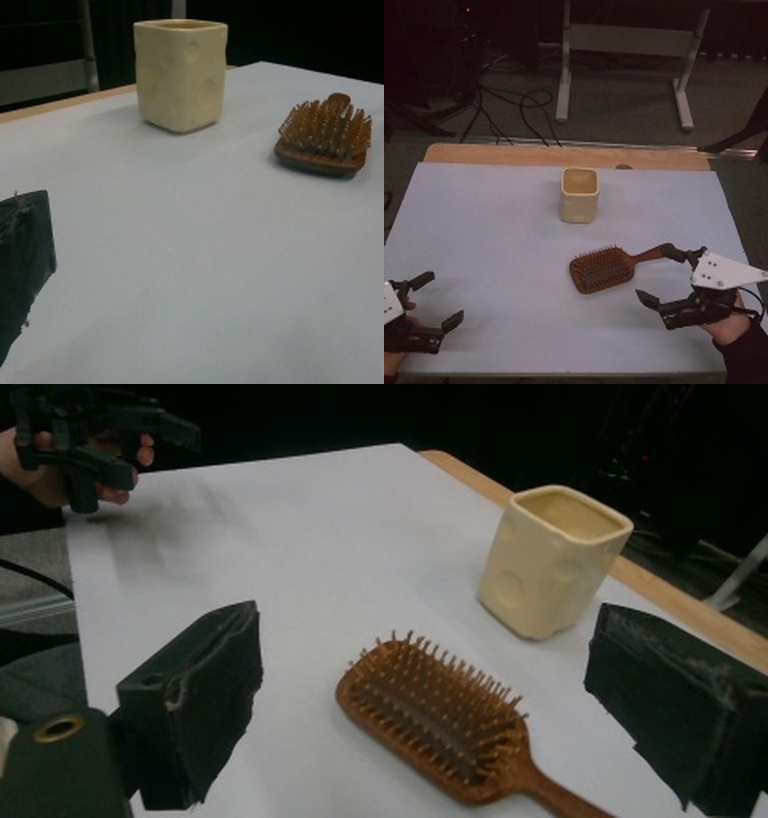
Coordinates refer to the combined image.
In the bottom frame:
Edge to edge, the cup at [551, 562] spans 9.9 centimeters.
The photo places the cup at [551, 562] at a depth of 29.7 centimeters.
